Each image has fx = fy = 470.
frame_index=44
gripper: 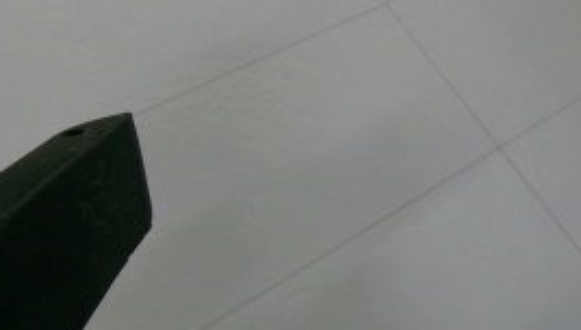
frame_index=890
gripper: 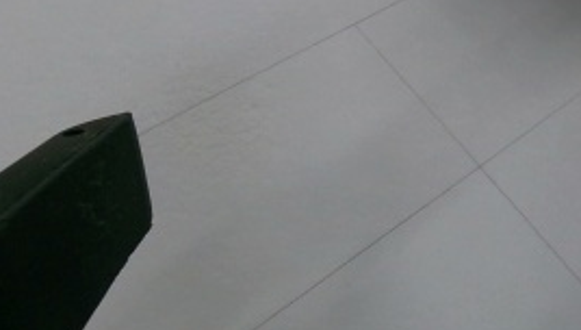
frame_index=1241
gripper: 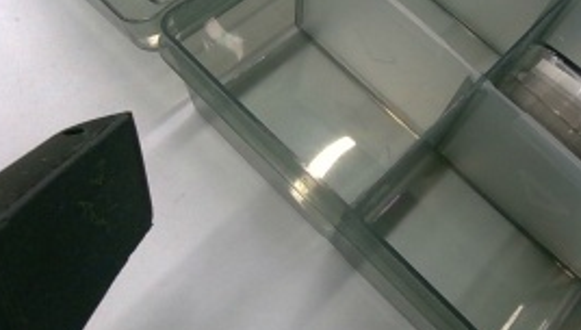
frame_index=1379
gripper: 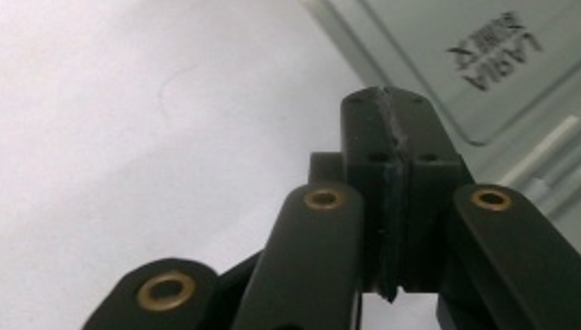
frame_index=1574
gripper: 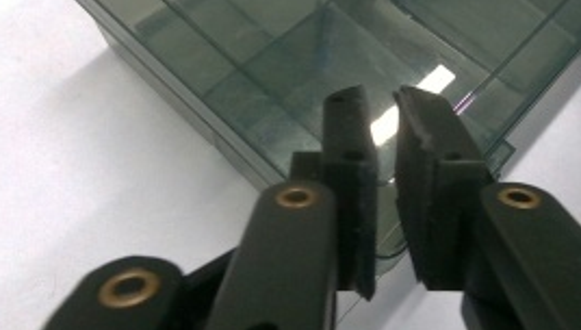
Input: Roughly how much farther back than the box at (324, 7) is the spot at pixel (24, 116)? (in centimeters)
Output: 3.0 centimeters farther.
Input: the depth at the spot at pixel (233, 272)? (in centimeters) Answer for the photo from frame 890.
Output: Estimated at 18.0 centimeters.
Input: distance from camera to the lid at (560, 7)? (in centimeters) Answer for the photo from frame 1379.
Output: I'd say 16.6 centimeters.
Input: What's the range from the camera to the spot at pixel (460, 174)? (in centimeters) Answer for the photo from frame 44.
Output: It's about 19.7 centimeters away.
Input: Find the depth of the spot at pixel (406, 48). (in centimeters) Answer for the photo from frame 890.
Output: Looks like 22.4 centimeters.
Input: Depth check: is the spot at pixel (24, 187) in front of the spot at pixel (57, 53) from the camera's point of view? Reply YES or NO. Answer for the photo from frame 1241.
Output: YES
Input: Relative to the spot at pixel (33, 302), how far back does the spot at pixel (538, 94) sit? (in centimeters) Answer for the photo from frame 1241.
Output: 4.7 centimeters behind.
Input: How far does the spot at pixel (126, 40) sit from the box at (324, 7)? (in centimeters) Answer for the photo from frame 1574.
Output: About 5.8 centimeters, straight-line.
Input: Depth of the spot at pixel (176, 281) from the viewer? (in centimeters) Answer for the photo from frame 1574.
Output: 6.7 centimeters, roughly.
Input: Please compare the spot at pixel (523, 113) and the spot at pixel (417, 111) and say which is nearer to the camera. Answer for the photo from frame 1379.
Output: The spot at pixel (417, 111) is the nearer one.
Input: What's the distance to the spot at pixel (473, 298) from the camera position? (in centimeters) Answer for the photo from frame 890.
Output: 17.3 centimeters, roughly.
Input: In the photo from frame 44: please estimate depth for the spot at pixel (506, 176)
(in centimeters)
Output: The camera is 19.6 centimeters from the spot at pixel (506, 176).
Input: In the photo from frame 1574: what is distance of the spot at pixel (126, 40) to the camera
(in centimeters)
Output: Roughly 14.2 centimeters.
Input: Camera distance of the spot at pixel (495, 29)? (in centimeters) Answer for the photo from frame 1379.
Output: The camera is 16.4 centimeters from the spot at pixel (495, 29).
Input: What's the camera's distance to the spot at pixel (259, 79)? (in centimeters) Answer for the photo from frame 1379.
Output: Approximately 15.7 centimeters.
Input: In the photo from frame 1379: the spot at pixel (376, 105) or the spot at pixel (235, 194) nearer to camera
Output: Looks like the spot at pixel (376, 105).
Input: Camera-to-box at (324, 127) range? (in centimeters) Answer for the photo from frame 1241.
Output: The camera is 15.3 centimeters from the box at (324, 127).
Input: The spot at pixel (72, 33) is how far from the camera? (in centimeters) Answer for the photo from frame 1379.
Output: Maybe 16.3 centimeters.
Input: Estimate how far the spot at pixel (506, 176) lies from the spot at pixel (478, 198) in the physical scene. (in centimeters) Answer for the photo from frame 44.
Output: Estimated: 1.8 centimeters.
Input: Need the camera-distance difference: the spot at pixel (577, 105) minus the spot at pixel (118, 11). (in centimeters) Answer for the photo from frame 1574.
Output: The gap is 4.0 centimeters.
